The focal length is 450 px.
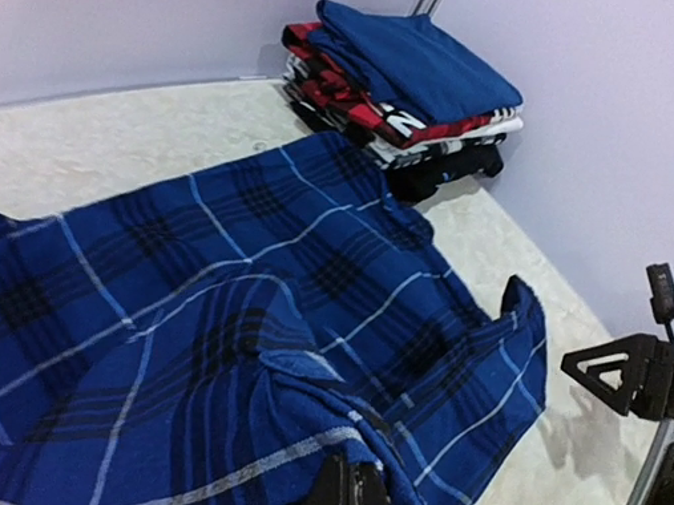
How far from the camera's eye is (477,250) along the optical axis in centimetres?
53.3

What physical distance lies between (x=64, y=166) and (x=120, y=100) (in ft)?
0.420

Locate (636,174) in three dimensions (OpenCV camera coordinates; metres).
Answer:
(0.408, -0.104, 0.517)

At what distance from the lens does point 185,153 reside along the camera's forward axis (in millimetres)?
444

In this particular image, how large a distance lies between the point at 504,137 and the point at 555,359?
1.041 feet

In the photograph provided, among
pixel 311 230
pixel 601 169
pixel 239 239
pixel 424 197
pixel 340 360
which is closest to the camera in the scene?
pixel 340 360

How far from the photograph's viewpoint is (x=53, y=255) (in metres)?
0.305

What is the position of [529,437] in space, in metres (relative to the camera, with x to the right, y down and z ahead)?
(0.183, 0.178, 0.380)

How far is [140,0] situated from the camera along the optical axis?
0.417 meters

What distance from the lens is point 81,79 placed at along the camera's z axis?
0.446 metres

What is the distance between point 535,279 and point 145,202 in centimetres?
46.4

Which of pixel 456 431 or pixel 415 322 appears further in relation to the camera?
pixel 415 322

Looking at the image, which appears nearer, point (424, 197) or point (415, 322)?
point (415, 322)

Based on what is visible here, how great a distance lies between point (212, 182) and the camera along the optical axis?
0.409 m

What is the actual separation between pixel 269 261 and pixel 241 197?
0.077 m

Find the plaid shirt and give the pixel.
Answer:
[258, 382]

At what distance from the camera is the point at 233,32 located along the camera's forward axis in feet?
1.744

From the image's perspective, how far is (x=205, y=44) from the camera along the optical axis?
0.523 meters
